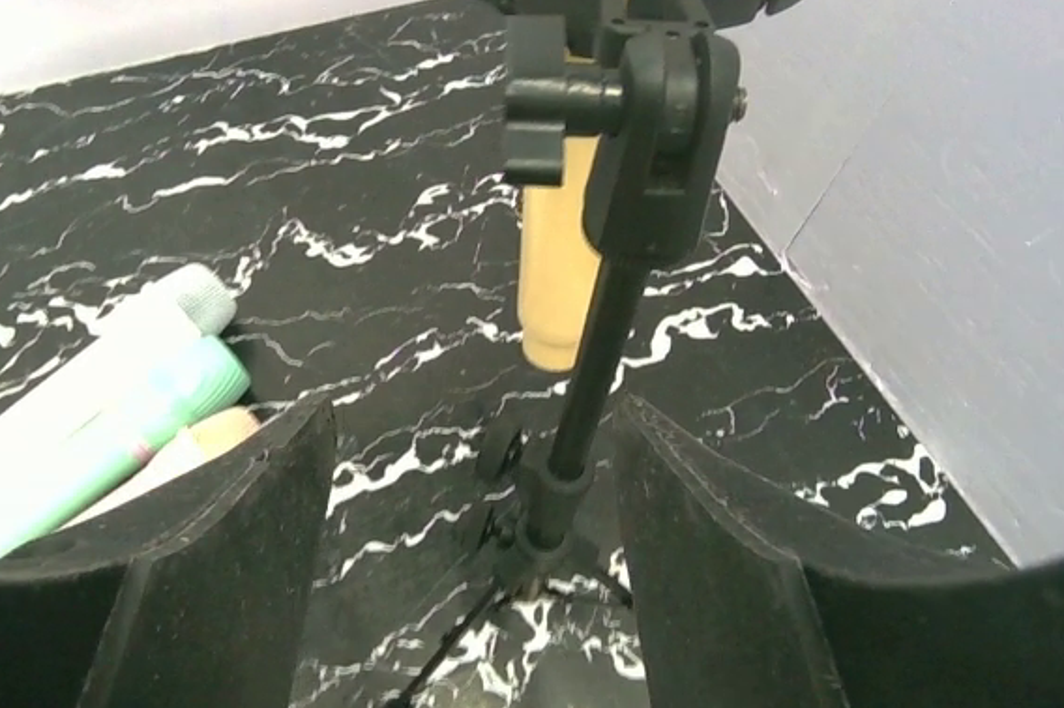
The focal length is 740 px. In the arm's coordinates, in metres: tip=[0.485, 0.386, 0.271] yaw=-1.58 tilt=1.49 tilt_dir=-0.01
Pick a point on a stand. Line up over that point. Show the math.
Stand: pixel (662, 111)
Where the gripper would land: (457, 661)
Offset right in the image ≈ 0.028 m
Offset up in the image ≈ 0.018 m
Image right, in the arm's axes = (cos(yaw), sin(yaw)) = (cos(-1.58), sin(-1.58)) = (-0.009, -1.000)
Image up, in the arm's axes = (-sin(yaw), cos(yaw)) = (1.000, -0.009)
Move = offset right * image right + offset up * image up = 0.028 * (-0.009, -1.000) + 0.018 * (1.000, -0.009) = (0.018, -0.028) m
Target = tip + move = (0.485, 0.386) + (0.018, -0.028) = (0.503, 0.358) m
Distance to move = sqrt(0.018^2 + (-0.028)^2) = 0.033 m
Lined up already (within 0.02 m)? 0.033 >= 0.02, so no
